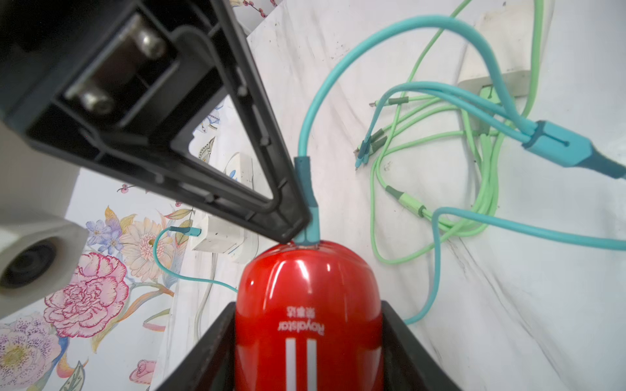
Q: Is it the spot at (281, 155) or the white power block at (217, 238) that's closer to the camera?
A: the spot at (281, 155)
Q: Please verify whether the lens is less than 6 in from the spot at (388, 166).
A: no
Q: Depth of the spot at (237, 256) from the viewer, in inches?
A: 12.9 in
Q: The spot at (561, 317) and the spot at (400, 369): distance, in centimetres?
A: 12.7 cm
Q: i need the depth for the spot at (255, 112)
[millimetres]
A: 69 mm
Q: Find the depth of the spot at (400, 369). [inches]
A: 2.8 in
